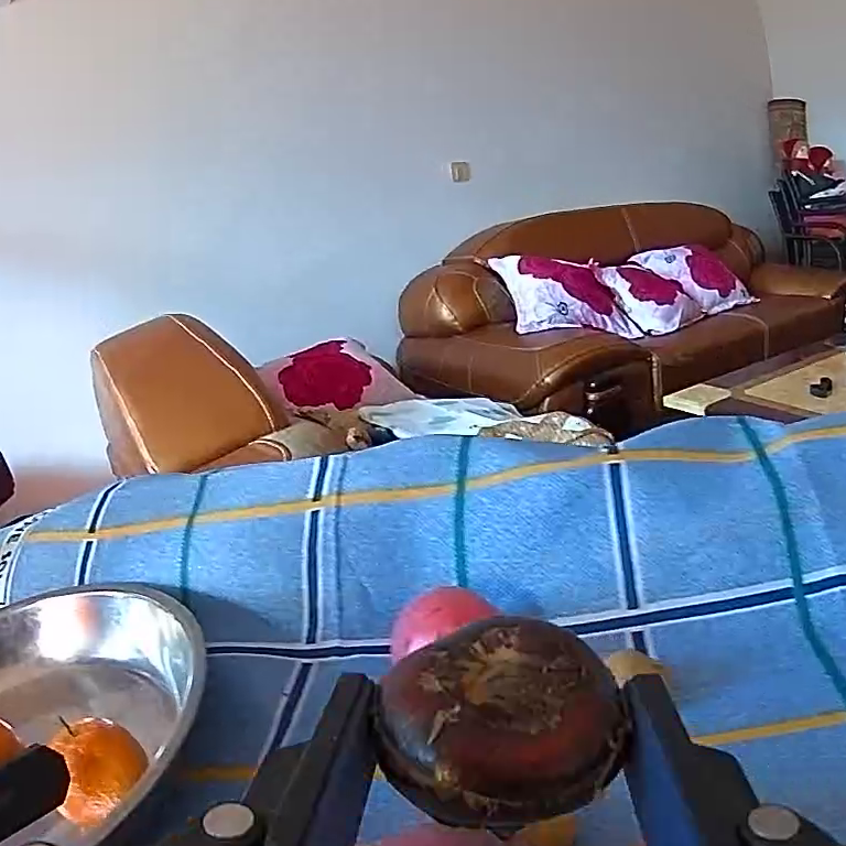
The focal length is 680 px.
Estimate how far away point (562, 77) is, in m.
2.717
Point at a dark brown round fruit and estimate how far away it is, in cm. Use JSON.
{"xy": [498, 724], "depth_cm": 9.8}
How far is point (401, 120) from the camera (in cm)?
238.3
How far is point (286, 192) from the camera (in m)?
2.235
